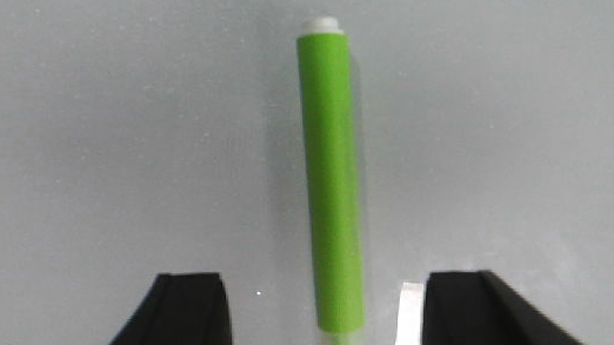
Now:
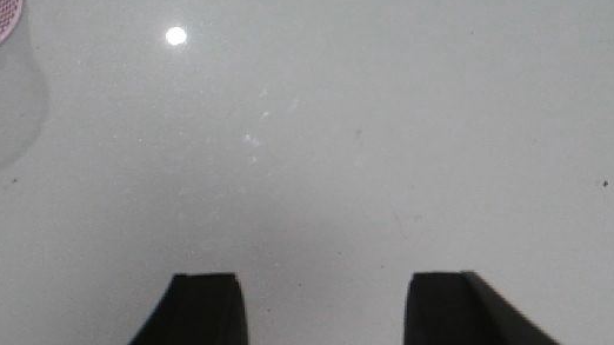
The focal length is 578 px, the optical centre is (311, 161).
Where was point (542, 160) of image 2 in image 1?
out of view
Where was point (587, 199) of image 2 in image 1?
out of view
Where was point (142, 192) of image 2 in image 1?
out of view
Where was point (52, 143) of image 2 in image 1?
out of view
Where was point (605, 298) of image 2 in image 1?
out of view
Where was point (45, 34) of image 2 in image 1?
out of view
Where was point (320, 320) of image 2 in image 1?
out of view
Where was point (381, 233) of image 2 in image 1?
out of view
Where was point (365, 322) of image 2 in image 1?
out of view
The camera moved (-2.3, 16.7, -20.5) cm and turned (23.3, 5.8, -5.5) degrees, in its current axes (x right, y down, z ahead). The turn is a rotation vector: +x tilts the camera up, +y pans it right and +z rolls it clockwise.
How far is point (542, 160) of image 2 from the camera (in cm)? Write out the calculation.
Match in image 1: out of view, so can't triangulate
Depth: about 35.4 cm
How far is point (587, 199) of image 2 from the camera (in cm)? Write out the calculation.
Match in image 1: out of view, so can't triangulate
Depth: about 34.7 cm
